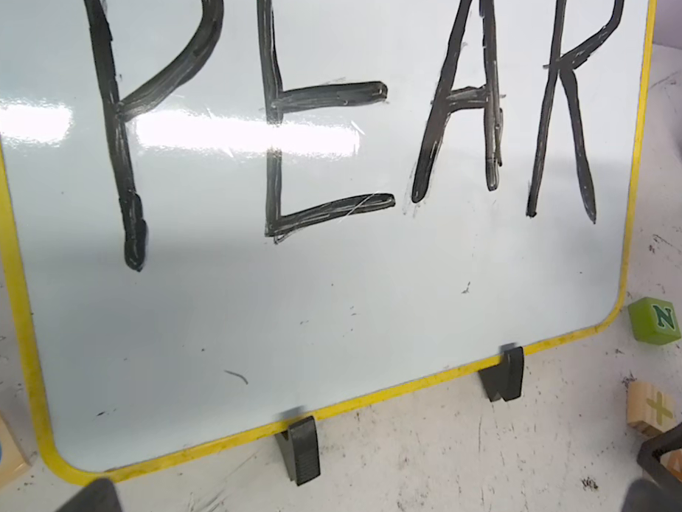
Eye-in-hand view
**the depth at point [460, 37] (cm)? Leave out the unit.**
24.4

**Could you estimate how far point [21, 171] is from the camera (cm)? Leave out the unit.**
19.0

**What's the as-the-crow-flies distance from point [293, 351] to point [460, 37] (cm)? Leave out the unit.**
17.0

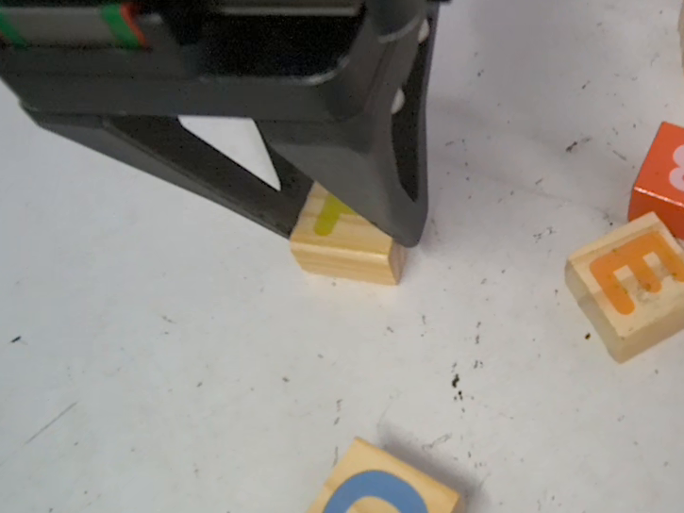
**the depth at point [96, 375] (cm)? Leave out the unit.**
20.4

**Could you estimate how far point [423, 474] is from the camera (cm)? Leave out the unit.**
14.7

**What's the as-the-crow-flies distance from point [405, 494] to point [197, 258] (cm)? Leave out the unit.**
10.5

